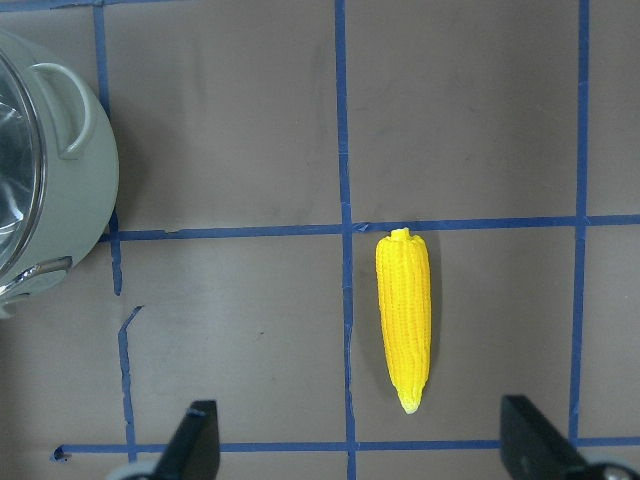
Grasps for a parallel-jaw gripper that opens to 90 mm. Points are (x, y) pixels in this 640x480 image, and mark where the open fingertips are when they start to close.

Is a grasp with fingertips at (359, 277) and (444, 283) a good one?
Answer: Yes

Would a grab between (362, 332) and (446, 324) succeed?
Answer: Yes

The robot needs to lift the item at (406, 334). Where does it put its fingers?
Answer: [[370, 323], [437, 317]]

